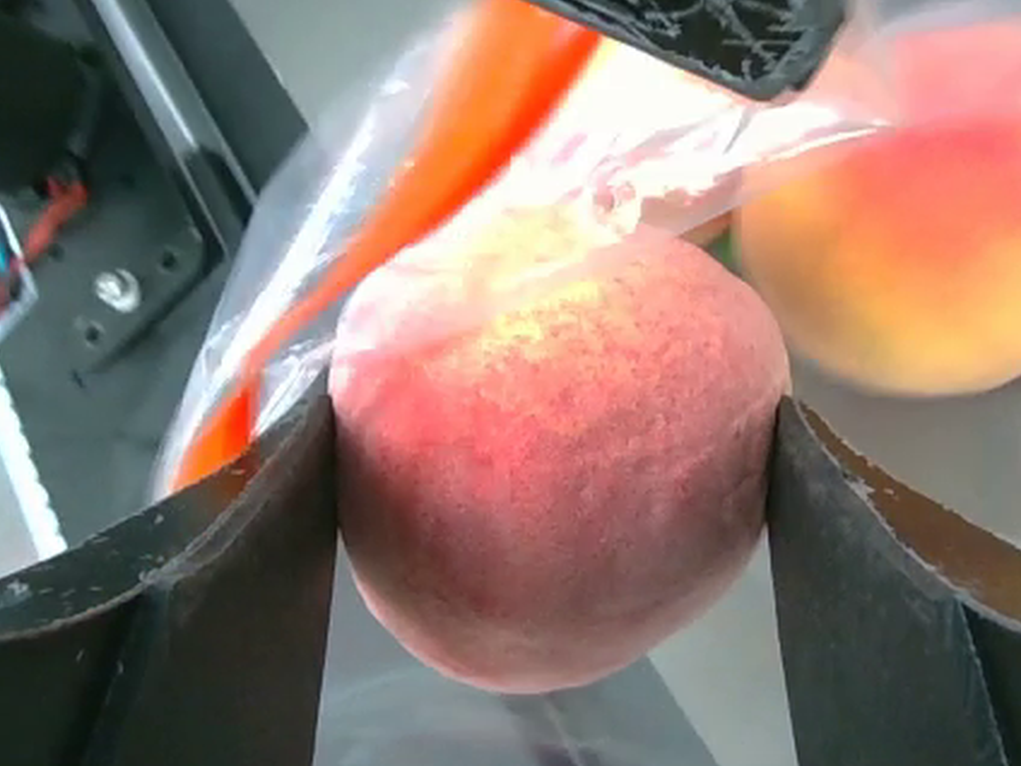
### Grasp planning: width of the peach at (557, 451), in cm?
It measures about 6.1 cm.

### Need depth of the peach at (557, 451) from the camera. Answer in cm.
12.1 cm, roughly.

